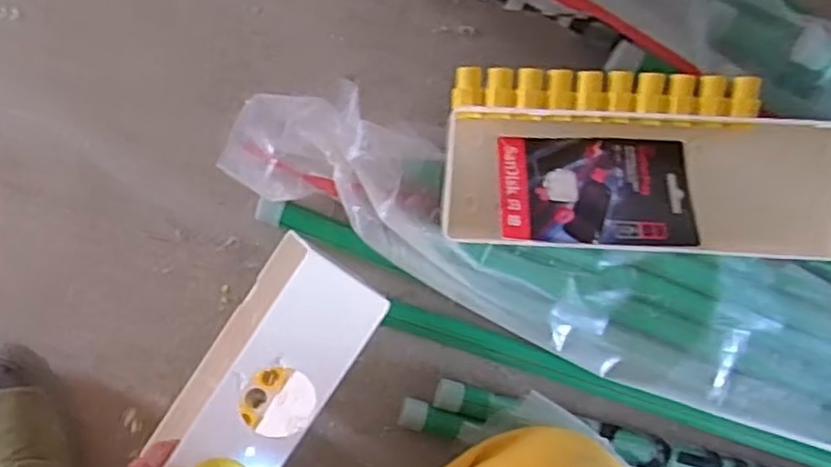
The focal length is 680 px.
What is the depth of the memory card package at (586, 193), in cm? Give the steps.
Endpoints: (498, 189), (689, 195)
Actual size ≈ 15.1 cm
Size in the image = √((689 − 498)² + (195 − 189)²) = 191 px
Depth = focal length × actual size ÷ size in the image = 680 × 15.1 ÷ 191 = 53.8 cm
